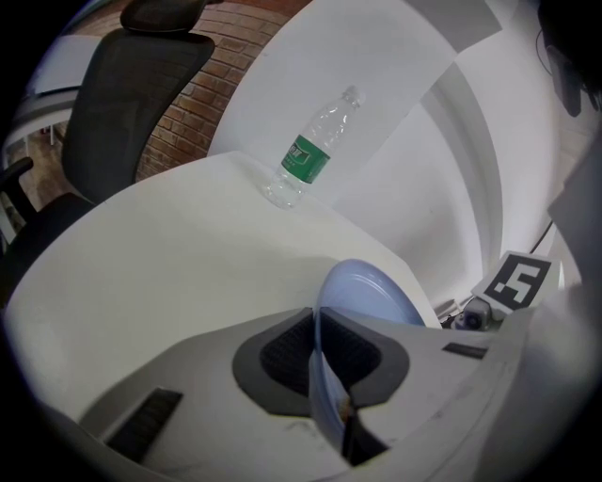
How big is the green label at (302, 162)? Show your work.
Actual size ≈ 5.4 cm
Edge pixels: (293, 175), (315, 145)
Size in pixels = √((315 − 293)² + (175 − 145)²) = 37 px
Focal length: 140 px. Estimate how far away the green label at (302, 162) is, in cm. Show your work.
Distance = focal length × actual size / size in pixels = 140 × 5.4 / 37 = 20.4 cm
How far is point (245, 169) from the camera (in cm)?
27.5
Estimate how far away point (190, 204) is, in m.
0.134
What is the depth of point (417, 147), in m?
0.443
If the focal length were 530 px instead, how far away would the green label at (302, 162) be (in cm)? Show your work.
Distance = focal length × actual size / size in pixels = 530 × 5.4 / 37 = 77.4 cm
